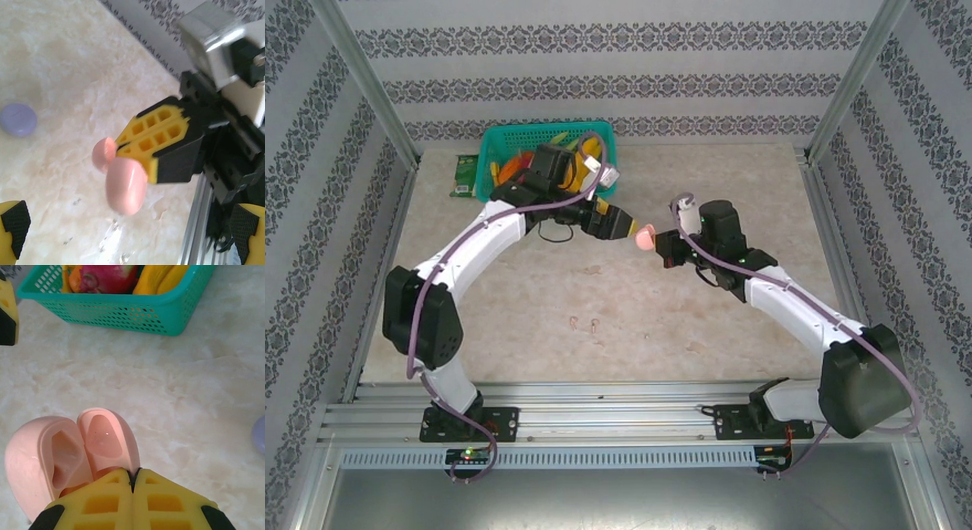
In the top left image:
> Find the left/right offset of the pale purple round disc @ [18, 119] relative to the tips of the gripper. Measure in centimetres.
Left 15.5 centimetres.
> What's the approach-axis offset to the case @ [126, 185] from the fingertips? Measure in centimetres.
3.9 centimetres.
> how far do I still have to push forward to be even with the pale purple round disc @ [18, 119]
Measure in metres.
0.209 metres.
